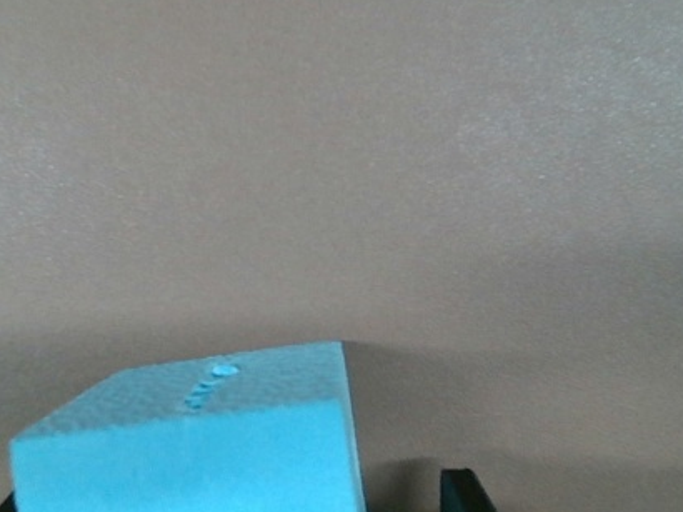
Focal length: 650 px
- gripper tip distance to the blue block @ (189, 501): 6.9 cm
